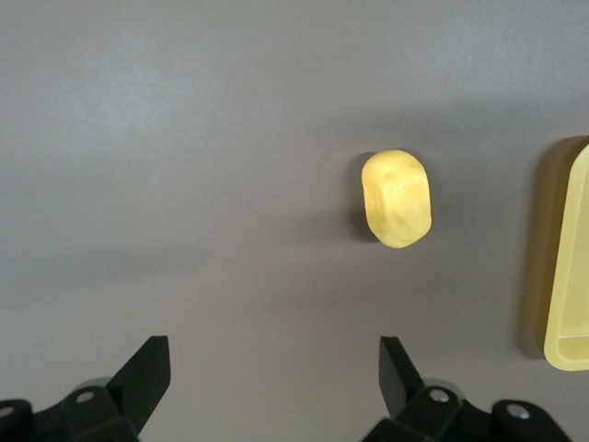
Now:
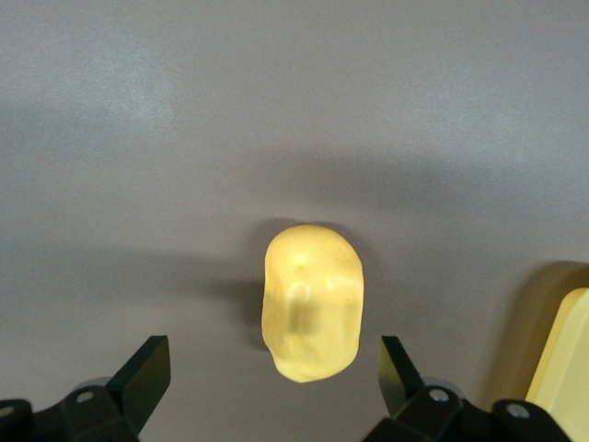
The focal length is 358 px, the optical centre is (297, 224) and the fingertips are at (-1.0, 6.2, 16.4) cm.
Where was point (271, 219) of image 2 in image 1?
[359, 154]
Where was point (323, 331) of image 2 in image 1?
[408, 210]
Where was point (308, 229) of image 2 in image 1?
[386, 152]
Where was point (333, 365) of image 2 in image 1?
[419, 229]
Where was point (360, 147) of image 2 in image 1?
[407, 96]
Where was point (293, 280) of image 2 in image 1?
[384, 182]
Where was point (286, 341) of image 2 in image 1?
[387, 219]
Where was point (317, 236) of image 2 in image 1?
[393, 154]
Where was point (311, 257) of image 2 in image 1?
[392, 166]
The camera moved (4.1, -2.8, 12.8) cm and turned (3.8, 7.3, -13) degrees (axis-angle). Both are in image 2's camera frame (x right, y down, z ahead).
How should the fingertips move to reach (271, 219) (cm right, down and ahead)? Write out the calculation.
In image 1: (359, 154)
Lens distortion: small
With the camera's turn undone = (359, 154) rotated by (-3.8, -7.3, 13) degrees = (324, 189)
Shift in x = 324 - 271 = 53 px
Pixels from centre = 324 - 297 = 27 px
Depth = (focal length * move right - pixels from centre * move ahead) / shift = (358 * 4.1 - 27 * 12.8) / 53 = (1467.8 - 345.6) / 53 = 1122.2 / 53 = 21.2 cm
Right of the camera = (x - centre x) * depth / focal length = (271 - 297) * 21.2 / 358 = -1.5 cm
Down from the camera = (y - centre y) * depth / focal length = (219 - 224) * 21.2 / 358 = -0.3 cm
Offset = (right, down, depth) - fingertips = (-1.5, -0.3, 21.2) - (-1.0, 6.2, 16.4) = (-0.5, -6.5, 4.8) cm
Would the fingertips close on that exact spot? no
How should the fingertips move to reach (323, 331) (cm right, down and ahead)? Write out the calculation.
In image 1: (408, 210)
Lens distortion: small
With the camera's turn undone = (408, 210) rotated by (-3.8, -7.3, 13) degrees = (358, 253)
Shift in y = 253 - 331 = -78 px
Pixels from centre = 253 - 224 = 29 px
Depth = (focal length * move down - pixels from centre * move ahead) / shift = (358 * (-2.8) - 29 * 12.8) / (-78) = (-1002.4 - 371.2) / (-78) = -1373.6 / (-78) = 17.6 cm
Right of the camera = (x - centre x) * depth / focal length = (323 - 297) * 17.6 / 358 = 1.3 cm
Down from the camera = (y - centre y) * depth / focal length = (331 - 224) * 17.6 / 358 = 5.3 cm
Offset = (right, down, depth) - fingertips = (1.3, 5.3, 17.6) - (-1.0, 6.2, 16.4) = (2.3, -0.9, 1.2) cm
Would the fingertips close on that exact spot? maybe
